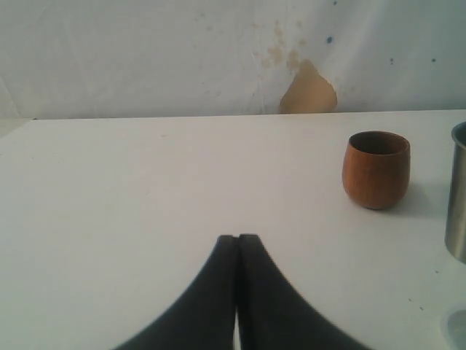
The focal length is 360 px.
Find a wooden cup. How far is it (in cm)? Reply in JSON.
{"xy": [376, 164], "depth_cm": 38.5}
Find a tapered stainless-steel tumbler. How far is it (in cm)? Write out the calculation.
Position in the image: (455, 232)
Opposite edges: (455, 127), (455, 257)
Size in pixels = 257 - 127 = 130 px
Real size: about 12.6 cm
Distance = focal length * real size / size in pixels = 360 * 12.6 / 130 = 34.9 cm
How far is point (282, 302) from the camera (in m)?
0.08
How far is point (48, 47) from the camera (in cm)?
73.0
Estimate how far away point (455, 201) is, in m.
0.34
